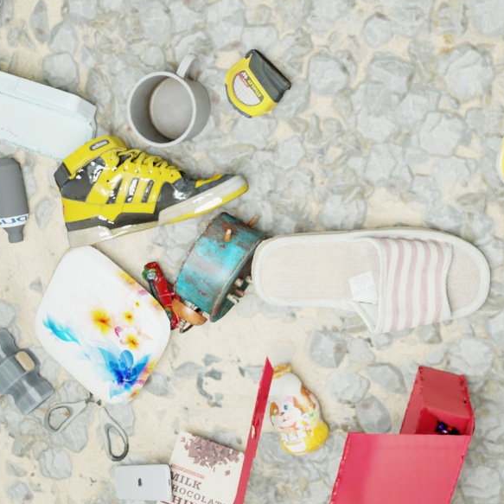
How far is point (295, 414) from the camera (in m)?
0.941
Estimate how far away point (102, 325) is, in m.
1.030
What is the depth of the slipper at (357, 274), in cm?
87.0
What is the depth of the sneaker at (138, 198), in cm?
94.9
